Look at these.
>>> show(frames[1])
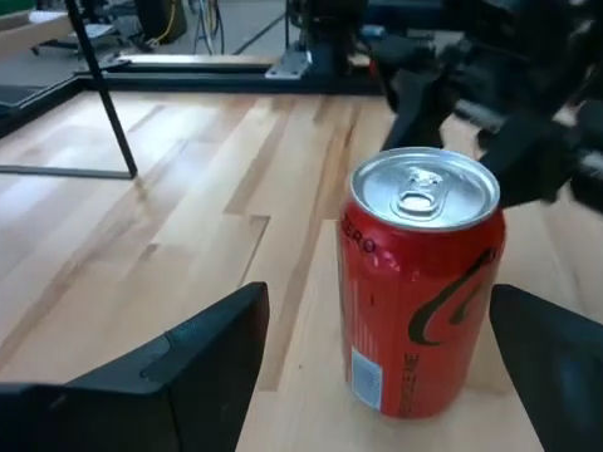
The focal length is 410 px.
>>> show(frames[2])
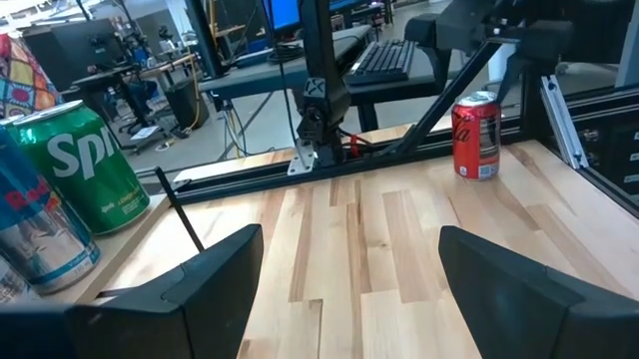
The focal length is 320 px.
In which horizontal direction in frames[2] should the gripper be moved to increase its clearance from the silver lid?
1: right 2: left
2
